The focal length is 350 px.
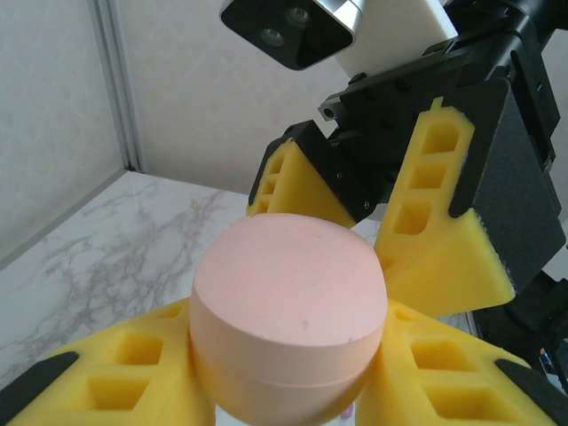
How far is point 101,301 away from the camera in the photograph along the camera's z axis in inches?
19.46

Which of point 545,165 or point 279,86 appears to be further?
point 279,86

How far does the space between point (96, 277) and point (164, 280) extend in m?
0.104

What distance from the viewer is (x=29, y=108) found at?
0.557 meters

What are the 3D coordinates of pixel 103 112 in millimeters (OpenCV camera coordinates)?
(-379, -212, 728)

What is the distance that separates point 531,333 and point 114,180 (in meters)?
0.794

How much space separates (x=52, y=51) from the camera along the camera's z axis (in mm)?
579

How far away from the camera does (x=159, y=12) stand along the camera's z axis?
2.121ft

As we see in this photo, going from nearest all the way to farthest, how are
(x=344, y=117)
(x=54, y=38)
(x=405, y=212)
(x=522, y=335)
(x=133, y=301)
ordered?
(x=405, y=212)
(x=344, y=117)
(x=522, y=335)
(x=133, y=301)
(x=54, y=38)

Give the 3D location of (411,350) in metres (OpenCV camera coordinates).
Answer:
(0.023, 0.025, 0.062)

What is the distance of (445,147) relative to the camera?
0.102 metres

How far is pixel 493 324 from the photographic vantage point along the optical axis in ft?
1.561

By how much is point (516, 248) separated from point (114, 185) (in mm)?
774

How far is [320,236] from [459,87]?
6.3cm

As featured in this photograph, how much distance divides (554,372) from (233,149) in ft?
2.175

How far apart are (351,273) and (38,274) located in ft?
1.982

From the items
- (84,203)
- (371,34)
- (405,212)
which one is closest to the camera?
(405,212)

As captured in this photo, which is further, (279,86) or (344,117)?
(279,86)

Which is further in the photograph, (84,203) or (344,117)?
(84,203)

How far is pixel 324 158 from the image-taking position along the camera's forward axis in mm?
171

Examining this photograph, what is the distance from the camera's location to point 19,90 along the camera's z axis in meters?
0.536

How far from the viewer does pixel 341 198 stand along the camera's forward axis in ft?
0.584

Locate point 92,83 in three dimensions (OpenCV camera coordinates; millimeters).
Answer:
(-377, -255, 681)
